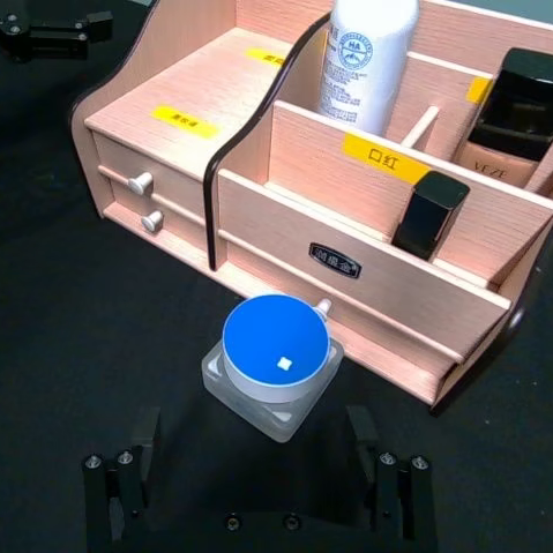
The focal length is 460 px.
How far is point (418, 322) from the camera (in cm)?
23.3
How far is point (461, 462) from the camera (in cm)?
24.1
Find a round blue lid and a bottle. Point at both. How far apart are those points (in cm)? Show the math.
Round blue lid: at (276, 337), depth ~ 22.7 cm
Bottle: at (371, 31), depth ~ 22.2 cm
Gap in the image plane ~ 15.8 cm
Depth gap = 22.7 - 22.2 = 0.5 cm
Distance = sqrt(gap in the image plane**2 + depth gap**2) = sqrt(15.8**2 + 0.5**2) = 15.8 cm
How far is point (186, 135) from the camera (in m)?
0.287
